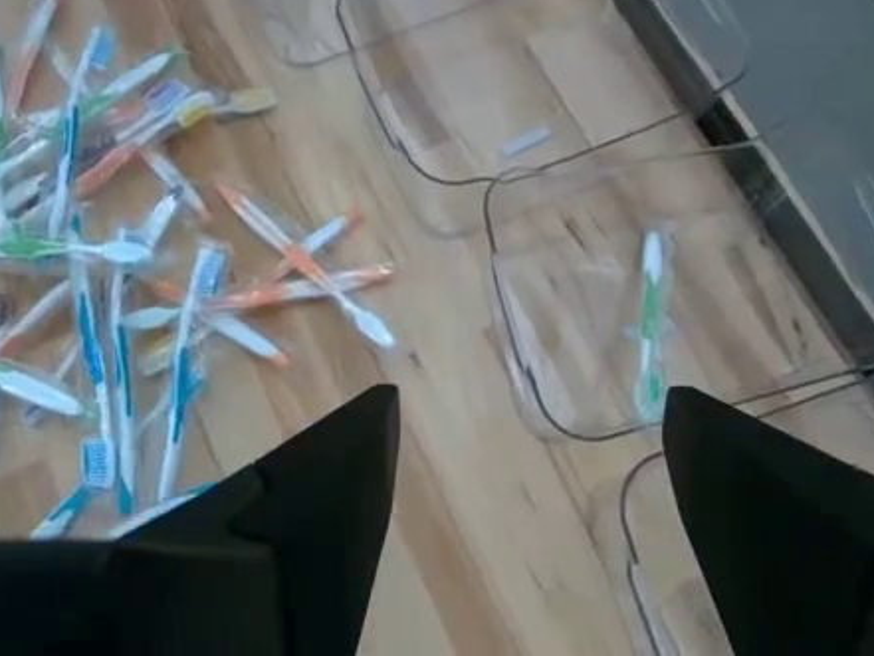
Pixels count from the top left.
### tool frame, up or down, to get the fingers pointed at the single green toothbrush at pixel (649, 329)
Move down.

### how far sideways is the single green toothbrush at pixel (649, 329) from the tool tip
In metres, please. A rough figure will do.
0.12 metres right.

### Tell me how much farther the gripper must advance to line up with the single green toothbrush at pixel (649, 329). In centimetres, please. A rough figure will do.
About 35 centimetres along the axis.

